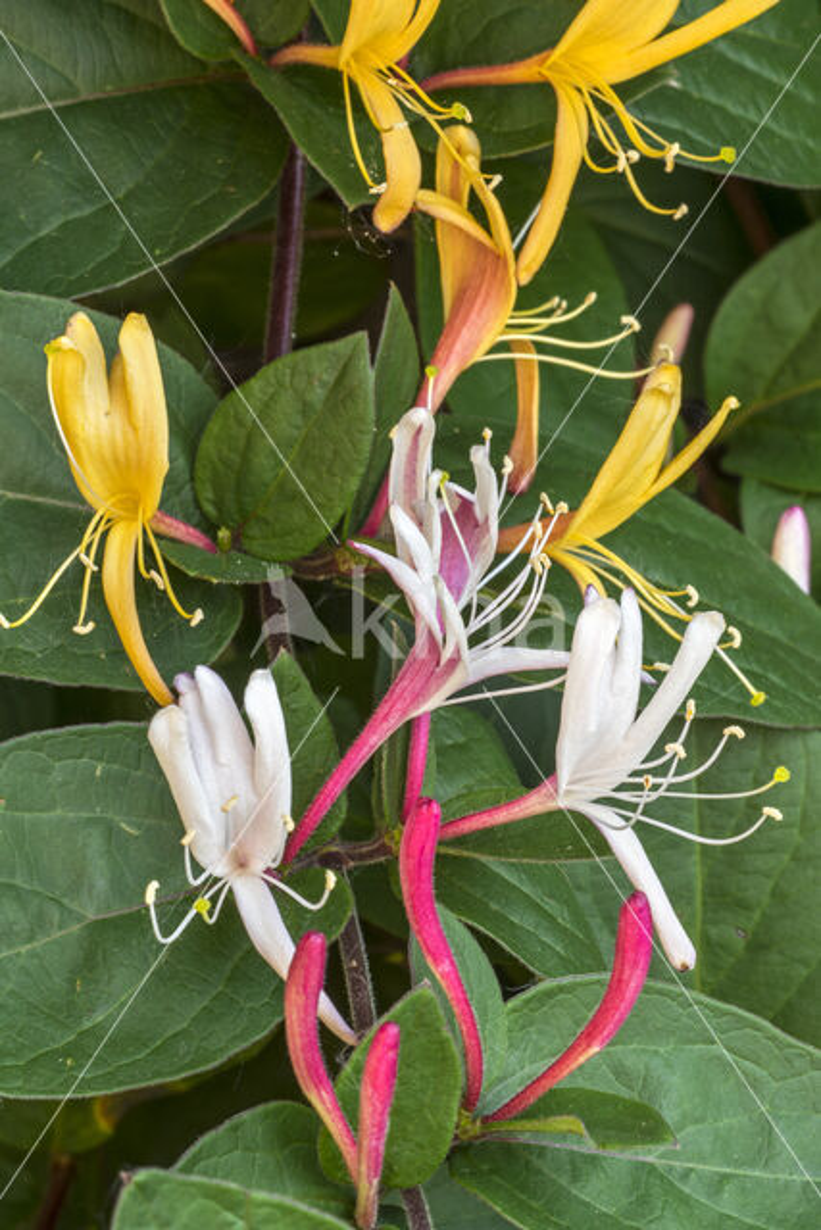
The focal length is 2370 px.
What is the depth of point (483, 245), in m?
0.23
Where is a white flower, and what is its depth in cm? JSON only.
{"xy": [627, 744], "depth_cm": 21.4}
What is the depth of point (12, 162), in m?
0.24
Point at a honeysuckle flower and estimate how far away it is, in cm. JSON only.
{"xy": [443, 596], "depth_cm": 20.5}
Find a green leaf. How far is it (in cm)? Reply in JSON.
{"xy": [389, 393], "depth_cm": 24.1}
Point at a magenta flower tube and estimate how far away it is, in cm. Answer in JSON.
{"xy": [435, 934], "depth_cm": 20.9}
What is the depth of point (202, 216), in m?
0.25
